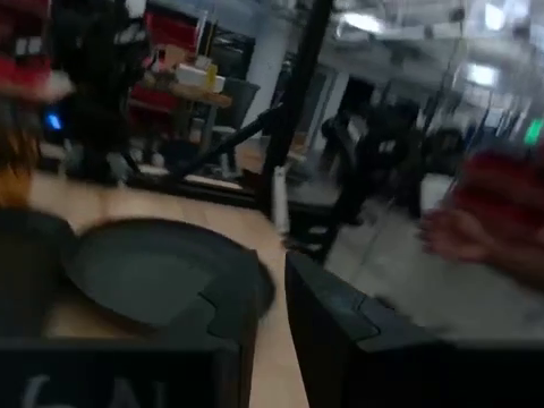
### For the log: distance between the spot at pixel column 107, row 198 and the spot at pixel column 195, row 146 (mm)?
2203 mm.

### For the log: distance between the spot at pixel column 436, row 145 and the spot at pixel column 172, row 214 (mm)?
534 mm.

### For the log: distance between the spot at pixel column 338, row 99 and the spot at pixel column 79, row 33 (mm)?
4990 mm.

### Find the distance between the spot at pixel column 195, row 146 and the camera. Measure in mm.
2776 mm.

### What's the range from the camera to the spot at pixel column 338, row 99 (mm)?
5153 mm.

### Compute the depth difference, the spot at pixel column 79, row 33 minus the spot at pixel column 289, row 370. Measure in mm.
72 mm.

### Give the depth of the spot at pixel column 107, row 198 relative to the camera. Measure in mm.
635 mm.

